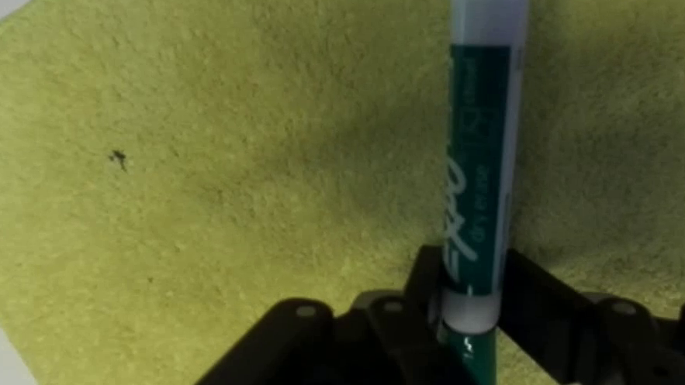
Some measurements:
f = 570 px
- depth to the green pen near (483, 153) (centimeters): 13.6
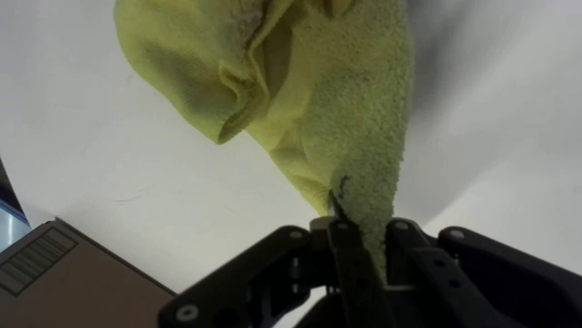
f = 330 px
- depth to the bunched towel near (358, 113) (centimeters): 14.9
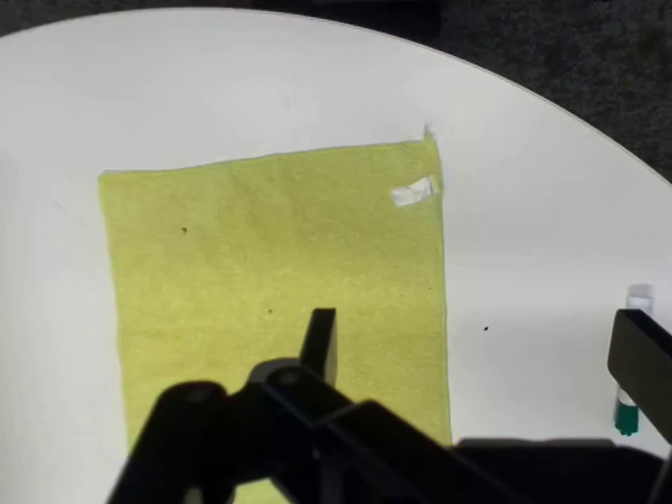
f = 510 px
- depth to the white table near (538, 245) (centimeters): 42.7
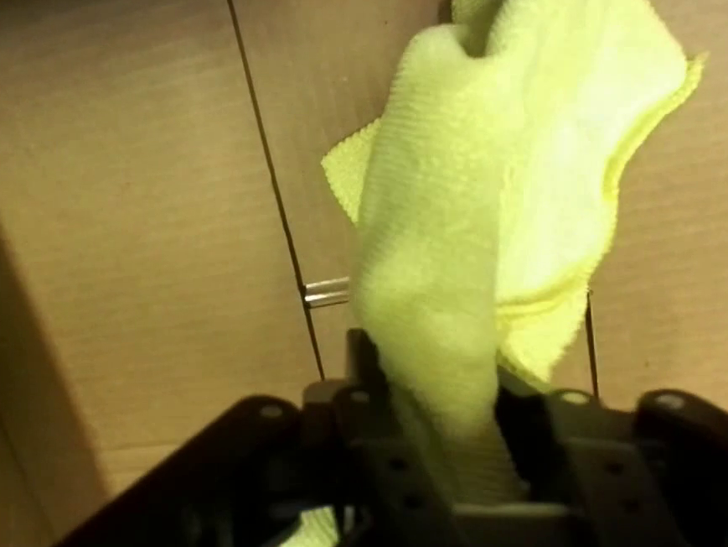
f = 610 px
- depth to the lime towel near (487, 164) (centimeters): 14.0
